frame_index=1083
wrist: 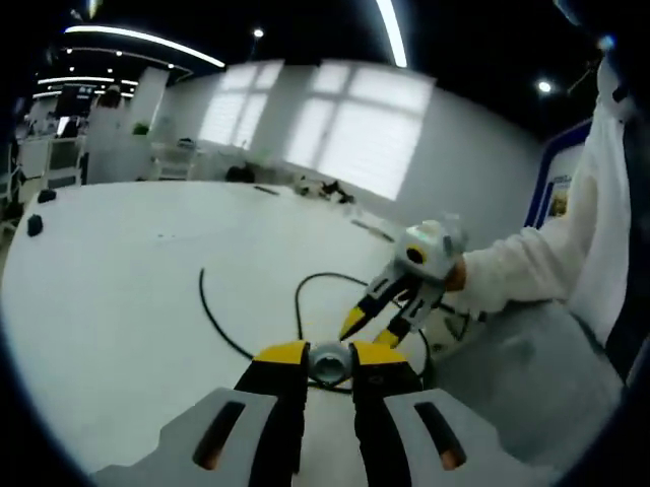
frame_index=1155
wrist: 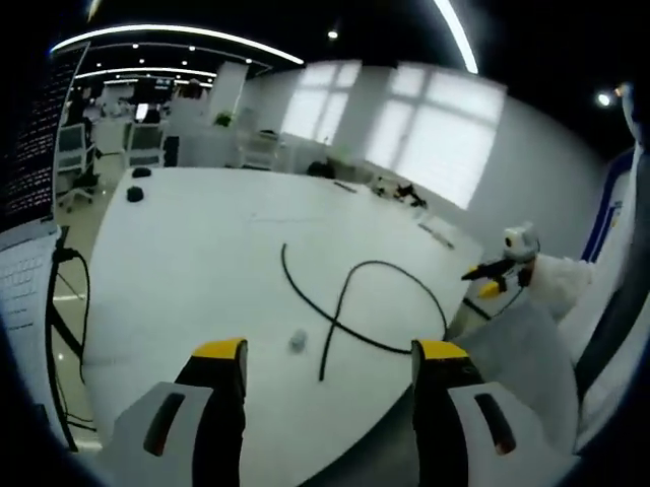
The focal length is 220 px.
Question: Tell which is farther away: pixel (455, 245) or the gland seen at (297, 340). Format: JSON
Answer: {"result": "pixel (455, 245)"}

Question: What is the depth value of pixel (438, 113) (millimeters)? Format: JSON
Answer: {"result_mm": 2006}

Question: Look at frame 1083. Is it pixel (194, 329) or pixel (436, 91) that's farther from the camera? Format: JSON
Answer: {"result": "pixel (436, 91)"}

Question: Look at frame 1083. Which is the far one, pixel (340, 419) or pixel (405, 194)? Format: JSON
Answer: {"result": "pixel (405, 194)"}

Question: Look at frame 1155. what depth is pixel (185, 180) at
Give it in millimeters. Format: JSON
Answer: {"result_mm": 710}

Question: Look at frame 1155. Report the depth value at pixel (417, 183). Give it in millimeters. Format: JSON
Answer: {"result_mm": 2419}

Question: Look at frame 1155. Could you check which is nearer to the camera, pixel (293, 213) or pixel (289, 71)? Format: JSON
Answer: {"result": "pixel (293, 213)"}

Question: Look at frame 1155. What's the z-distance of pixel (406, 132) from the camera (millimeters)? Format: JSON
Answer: {"result_mm": 2357}

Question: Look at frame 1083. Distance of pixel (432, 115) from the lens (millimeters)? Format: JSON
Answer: {"result_mm": 1938}

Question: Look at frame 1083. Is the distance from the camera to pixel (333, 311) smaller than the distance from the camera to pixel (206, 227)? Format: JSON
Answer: {"result": true}

